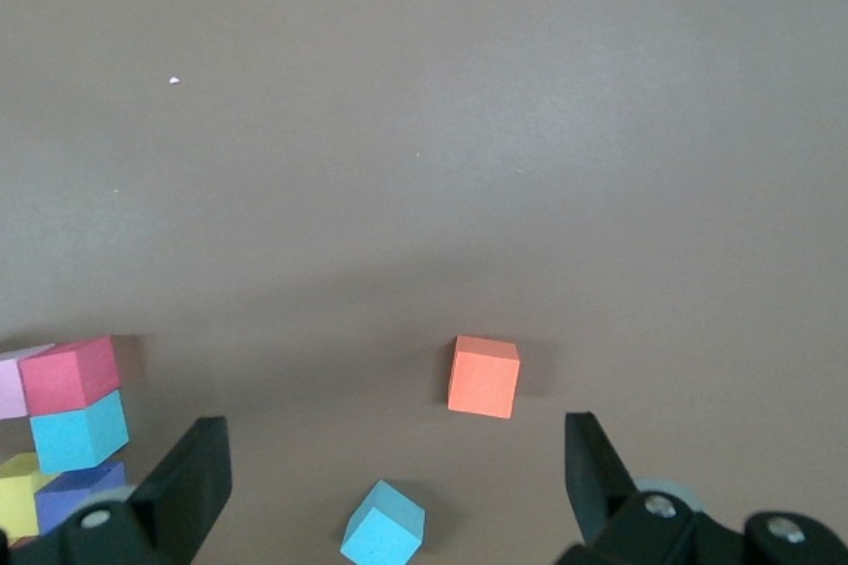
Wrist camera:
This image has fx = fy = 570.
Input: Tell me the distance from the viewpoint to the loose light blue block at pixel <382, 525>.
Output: 565 millimeters
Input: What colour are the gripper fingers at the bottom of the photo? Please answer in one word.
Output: Black
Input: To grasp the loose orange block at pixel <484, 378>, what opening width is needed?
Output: 65 millimeters
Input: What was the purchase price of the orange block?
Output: The price of the orange block cannot be determined from the photo.
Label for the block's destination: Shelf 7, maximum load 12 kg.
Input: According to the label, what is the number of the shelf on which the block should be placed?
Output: The block should be placed on shelf 7.
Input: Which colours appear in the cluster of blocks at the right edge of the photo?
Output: The cluster of blocks is at the left edge of the photo, not the right.
